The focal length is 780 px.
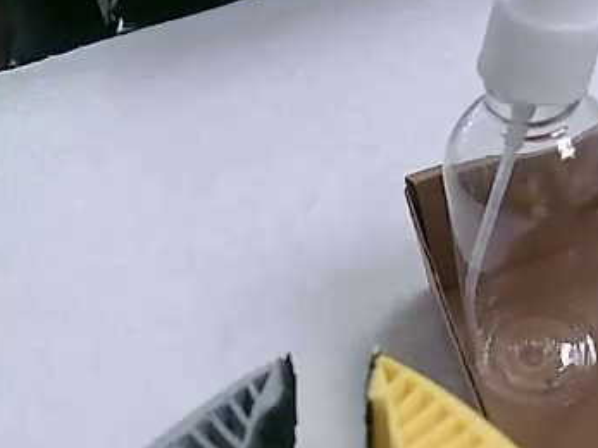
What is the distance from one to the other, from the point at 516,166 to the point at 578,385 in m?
0.093

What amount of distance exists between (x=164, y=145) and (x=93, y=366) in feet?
0.369

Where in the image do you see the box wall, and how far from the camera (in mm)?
(426, 216), 229 mm

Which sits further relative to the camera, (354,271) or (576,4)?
(354,271)

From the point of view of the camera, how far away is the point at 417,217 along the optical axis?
0.222 m

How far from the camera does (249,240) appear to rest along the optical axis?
0.297 m

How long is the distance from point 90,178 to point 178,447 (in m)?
0.255

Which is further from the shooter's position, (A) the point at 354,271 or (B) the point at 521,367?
(A) the point at 354,271

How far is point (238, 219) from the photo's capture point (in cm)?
30.6

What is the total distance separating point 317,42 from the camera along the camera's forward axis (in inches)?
14.65

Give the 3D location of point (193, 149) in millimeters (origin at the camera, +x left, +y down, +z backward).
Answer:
(45, -32, -343)

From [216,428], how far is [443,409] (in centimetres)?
3.3

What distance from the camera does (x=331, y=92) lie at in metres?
0.345

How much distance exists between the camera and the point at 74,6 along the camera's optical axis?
163.9 cm

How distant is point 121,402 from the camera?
0.861 feet

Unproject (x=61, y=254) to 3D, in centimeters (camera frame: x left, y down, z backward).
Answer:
(9.5, 1.2, -31.9)

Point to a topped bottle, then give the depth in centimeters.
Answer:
[538, 224], 16.4 centimeters

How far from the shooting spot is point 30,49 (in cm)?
131.9
